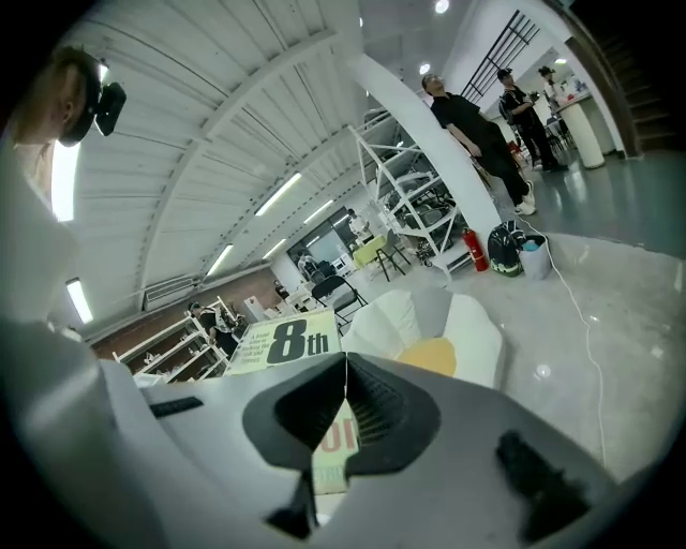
Give an estimate of the distance between the book at 288,341 and the point at 490,197. Report lengths in cm. Write "N/A" for anything that's not in the picture. Roughly 194.8 cm
For this image, is the camera closer to the point at 235,366 or not, when compared with the seat at 429,354? Write "N/A" for anything that's not in the picture. Yes
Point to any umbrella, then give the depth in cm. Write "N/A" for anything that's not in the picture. N/A
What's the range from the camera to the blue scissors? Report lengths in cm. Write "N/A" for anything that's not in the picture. N/A
Find the depth of the point at 311,141. Report lengths in cm. Roughly 264.1 cm
